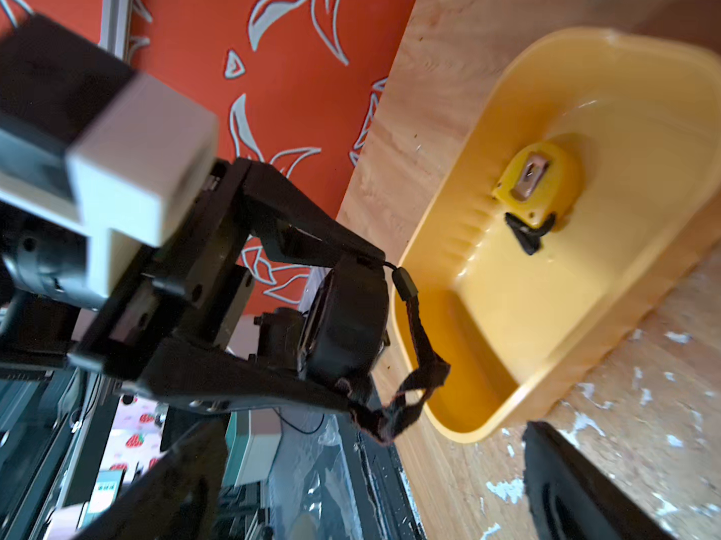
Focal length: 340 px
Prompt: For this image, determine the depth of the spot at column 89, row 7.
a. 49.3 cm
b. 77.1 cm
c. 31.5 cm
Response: a

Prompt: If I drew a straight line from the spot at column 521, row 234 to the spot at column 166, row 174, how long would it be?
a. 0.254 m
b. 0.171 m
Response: a

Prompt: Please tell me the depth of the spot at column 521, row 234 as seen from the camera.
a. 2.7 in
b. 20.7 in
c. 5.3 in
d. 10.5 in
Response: d

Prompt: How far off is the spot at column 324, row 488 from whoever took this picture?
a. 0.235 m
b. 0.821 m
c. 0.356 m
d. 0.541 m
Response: d

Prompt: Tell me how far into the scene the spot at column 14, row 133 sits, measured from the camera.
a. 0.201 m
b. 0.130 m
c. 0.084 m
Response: c

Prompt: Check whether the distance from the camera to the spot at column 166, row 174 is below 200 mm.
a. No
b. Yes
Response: b

